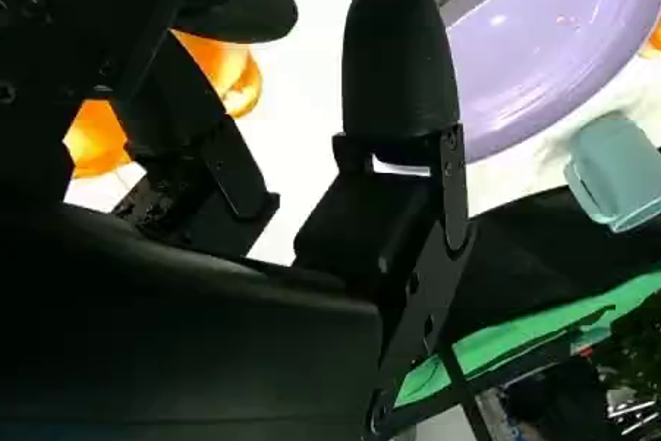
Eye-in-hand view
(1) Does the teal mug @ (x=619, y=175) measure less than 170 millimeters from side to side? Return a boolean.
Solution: true
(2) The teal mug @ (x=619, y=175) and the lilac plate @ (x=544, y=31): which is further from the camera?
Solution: the teal mug
